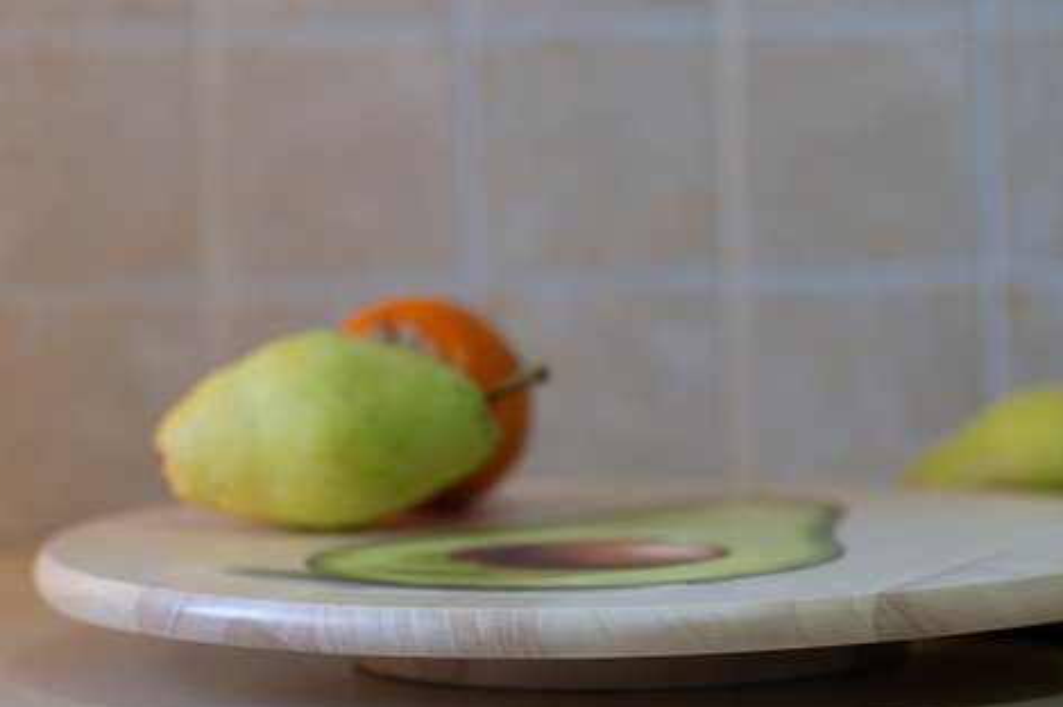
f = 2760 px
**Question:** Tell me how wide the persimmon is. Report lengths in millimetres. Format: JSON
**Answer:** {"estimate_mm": 62}

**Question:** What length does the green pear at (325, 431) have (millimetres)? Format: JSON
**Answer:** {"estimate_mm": 99}

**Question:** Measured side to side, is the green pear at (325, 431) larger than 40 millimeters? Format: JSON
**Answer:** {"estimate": true}

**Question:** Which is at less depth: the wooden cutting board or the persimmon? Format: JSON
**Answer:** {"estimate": "wooden cutting board"}

